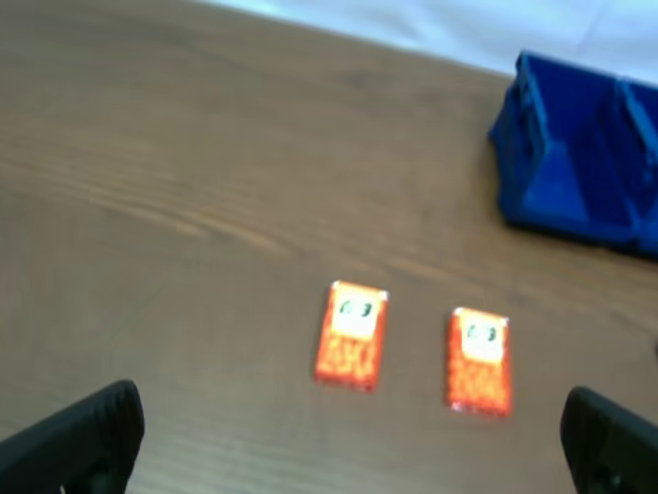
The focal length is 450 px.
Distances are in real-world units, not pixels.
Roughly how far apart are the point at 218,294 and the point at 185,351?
4.3 centimetres

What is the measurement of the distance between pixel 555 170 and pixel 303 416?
34.7 centimetres

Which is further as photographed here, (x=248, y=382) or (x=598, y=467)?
(x=248, y=382)

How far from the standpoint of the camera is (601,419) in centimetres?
7.6

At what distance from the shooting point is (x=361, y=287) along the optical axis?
0.308m

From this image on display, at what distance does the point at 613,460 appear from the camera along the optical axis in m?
0.071

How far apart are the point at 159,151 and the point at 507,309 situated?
11.67 inches

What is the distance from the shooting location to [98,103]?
1.278 feet

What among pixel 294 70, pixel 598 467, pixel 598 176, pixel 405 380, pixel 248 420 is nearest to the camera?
pixel 598 467

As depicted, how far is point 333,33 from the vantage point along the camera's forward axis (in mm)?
534

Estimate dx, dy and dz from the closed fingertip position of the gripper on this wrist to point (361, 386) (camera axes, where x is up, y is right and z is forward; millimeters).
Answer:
(-45, 16, 163)

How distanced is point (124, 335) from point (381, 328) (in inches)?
6.03

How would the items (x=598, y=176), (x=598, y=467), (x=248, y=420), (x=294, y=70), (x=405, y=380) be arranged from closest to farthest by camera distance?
(x=598, y=467), (x=248, y=420), (x=405, y=380), (x=598, y=176), (x=294, y=70)

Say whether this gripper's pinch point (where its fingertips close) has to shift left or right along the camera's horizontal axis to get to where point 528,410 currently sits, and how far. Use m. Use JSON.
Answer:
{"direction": "right", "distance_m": 0.119}

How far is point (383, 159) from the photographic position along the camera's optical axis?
0.399 meters

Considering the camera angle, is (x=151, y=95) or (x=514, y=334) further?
(x=151, y=95)

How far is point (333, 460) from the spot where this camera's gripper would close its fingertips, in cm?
15.8

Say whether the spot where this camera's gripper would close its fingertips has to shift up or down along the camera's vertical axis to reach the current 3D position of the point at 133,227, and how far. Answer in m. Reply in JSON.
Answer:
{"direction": "up", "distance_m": 0.050}

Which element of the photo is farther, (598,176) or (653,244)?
(598,176)

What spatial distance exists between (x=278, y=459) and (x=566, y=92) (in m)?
0.409

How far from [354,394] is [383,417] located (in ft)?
0.068

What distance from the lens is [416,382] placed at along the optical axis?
0.883 ft

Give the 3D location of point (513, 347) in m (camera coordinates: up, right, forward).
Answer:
(-0.068, 0.125, 0.295)

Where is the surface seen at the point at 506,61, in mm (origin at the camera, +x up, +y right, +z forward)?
(222, 212, 521)

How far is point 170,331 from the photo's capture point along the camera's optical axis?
26.7cm

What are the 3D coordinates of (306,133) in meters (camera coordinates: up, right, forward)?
(0.103, -0.020, 0.406)

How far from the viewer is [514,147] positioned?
365 mm
